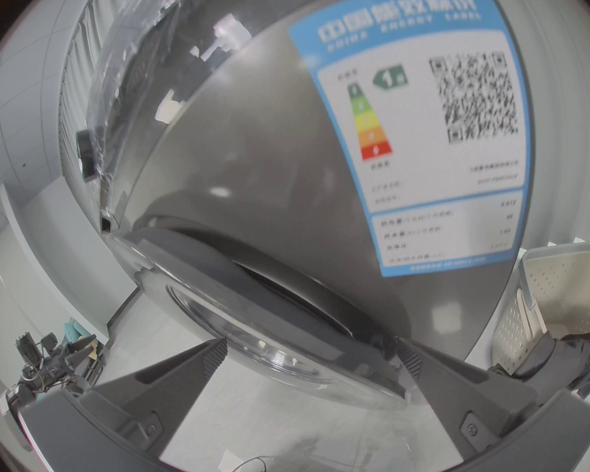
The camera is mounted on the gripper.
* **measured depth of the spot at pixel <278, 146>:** 0.07m.
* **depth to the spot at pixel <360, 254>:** 0.08m.
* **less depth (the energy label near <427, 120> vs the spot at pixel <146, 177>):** The energy label near <427, 120>.
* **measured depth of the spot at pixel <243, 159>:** 0.08m.
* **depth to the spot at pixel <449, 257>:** 0.07m.
